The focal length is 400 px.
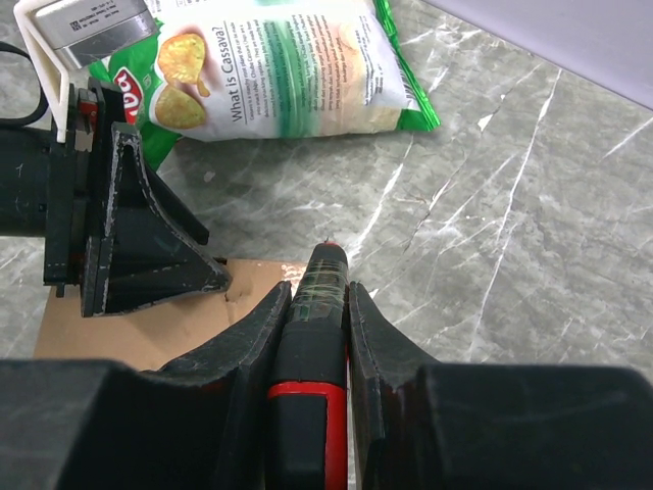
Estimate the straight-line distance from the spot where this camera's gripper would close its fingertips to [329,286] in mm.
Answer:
11

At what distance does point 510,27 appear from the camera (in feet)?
1.268

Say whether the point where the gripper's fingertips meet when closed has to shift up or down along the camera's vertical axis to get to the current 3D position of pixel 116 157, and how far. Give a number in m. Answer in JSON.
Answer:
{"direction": "up", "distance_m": 0.056}

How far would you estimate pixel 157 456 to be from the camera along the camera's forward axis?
0.043m

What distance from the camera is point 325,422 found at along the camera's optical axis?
0.089 m

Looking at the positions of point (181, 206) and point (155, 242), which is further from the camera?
point (181, 206)

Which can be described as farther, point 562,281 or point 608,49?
point 608,49

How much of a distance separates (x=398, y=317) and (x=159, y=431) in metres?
0.286

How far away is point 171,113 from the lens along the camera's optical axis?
26.9 centimetres

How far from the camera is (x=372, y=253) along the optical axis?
0.333m

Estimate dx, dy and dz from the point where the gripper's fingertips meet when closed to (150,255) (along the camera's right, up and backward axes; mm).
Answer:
(-97, 11, -74)

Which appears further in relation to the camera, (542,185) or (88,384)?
(542,185)

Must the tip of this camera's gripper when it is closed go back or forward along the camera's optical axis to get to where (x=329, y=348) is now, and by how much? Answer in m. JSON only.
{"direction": "back", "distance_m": 0.044}

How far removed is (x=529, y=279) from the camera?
322 millimetres

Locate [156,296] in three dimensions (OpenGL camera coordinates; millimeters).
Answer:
(-105, -32, -235)

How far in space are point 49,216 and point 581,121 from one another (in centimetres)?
40.8

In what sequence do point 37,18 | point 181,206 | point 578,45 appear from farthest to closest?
point 578,45 → point 181,206 → point 37,18

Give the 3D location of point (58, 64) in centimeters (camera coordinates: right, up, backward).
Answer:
(-11.3, 7.3, -16.2)

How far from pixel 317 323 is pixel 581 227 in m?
0.305

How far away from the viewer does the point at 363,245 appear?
1.101ft

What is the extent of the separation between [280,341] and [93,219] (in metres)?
0.150

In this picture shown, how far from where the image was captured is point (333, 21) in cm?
30.1

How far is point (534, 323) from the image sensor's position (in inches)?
12.31

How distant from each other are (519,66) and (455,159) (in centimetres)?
11.9

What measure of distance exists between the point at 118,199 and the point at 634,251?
0.376 meters

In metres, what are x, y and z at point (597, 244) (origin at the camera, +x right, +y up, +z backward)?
(0.217, -0.002, -0.328)

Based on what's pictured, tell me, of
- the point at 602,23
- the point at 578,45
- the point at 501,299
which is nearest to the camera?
the point at 501,299
